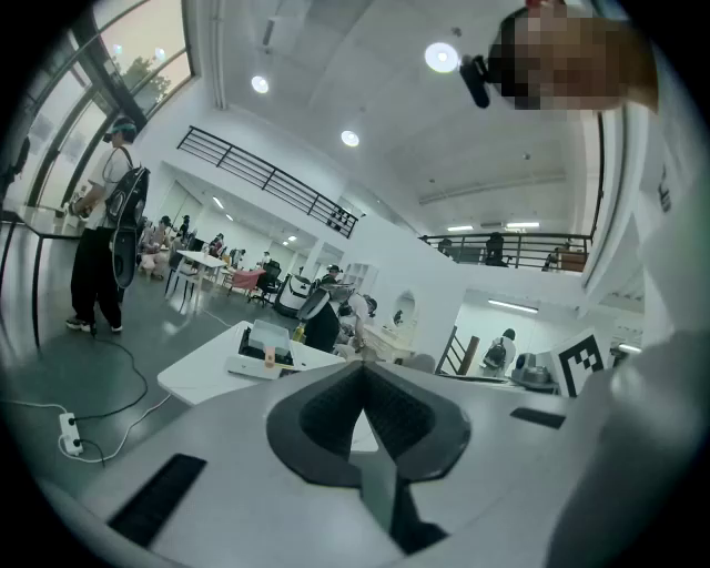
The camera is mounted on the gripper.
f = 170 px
Given the point at (332, 244) and the point at (205, 261), the farther one from the lens is the point at (332, 244).
A straight line from the point at (221, 163) to the point at (285, 222) would be 7.8 feet long.
The point at (503, 191) sits 11.8 feet from the camera.
When the point at (494, 281) and the point at (280, 210) are compared by camera distance, the farther is the point at (280, 210).
